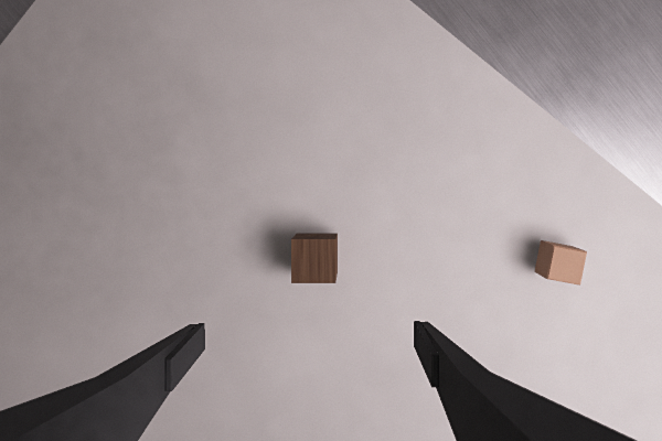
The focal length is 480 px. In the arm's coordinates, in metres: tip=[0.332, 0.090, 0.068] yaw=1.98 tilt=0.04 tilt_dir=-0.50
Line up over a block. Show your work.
Block: at (315, 258)
Spot straight below the gripper: (326, 272)
Offset right in the picture ≈ -0.007 m
Offset up in the picture ≈ 0.007 m
Picture right, in the arm's axes = (cos(yaw), sin(yaw)) = (cos(1.98), sin(1.98)) = (-0.398, 0.917)
Picture up, in the arm's axes = (-sin(yaw), cos(yaw)) = (-0.917, -0.398)
Move = offset right × picture right + offset up × picture up = -0.007 × (-0.398, 0.917) + 0.007 × (-0.917, -0.398) = (-0.004, -0.009) m
New position = tip + move = (0.332, 0.090) + (-0.004, -0.009) = (0.328, 0.081) m
Length of the move = √((-0.004)² + (-0.009)²) = 0.010 m
Lined up before moving (within 0.02 m)? 0.010 < 0.02, so yes
